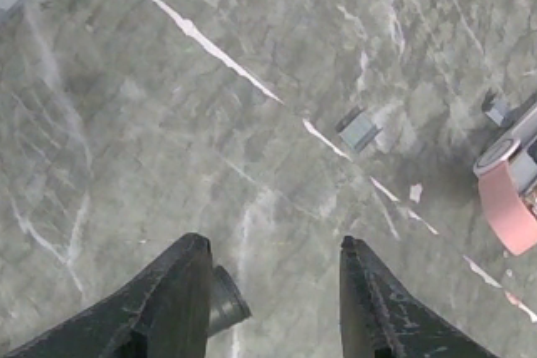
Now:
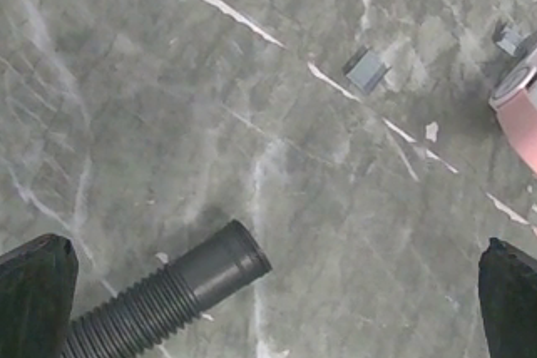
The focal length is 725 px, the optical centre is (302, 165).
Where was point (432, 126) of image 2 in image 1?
[417, 187]
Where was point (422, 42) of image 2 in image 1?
[414, 107]
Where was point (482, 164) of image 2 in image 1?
[461, 227]
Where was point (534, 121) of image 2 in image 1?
[509, 198]
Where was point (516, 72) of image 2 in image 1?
[500, 143]
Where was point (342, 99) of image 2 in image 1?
[332, 156]
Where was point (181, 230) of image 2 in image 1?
hidden
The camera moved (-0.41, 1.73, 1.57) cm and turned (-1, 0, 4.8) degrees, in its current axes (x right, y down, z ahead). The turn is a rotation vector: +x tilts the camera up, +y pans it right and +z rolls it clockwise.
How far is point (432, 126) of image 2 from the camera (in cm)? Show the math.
In image 1: (417, 187)
Lens distortion: small
Corrected for the turn = (417, 187) rotated by (1, 0, -4.8) degrees = (418, 165)
Disparity in y = 165 − 126 = 39 px
Pixels from centre = 165 − 165 = 0 px
Depth = (focal length × move down − pixels from centre × move ahead) / disparity = (725 × 1.73 − 0 × 1.57) / 39 = (1254.25 − 0) / 39 = 1254.25 / 39 = 32.2 cm
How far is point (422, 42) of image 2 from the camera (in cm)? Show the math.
In image 1: (414, 107)
Lens distortion: small
Corrected for the turn = (414, 107) rotated by (1, 0, -4.8) degrees = (408, 85)
Disparity in y = 85 − 42 = 43 px
Pixels from centre = 85 − 165 = -80 px
Depth = (focal length × move down − pixels from centre × move ahead) / disparity = (725 × 1.73 − (-80) × 1.57) / 43 = (1254.25 − (-125.6)) / 43 = 1379.85 / 43 = 32.1 cm
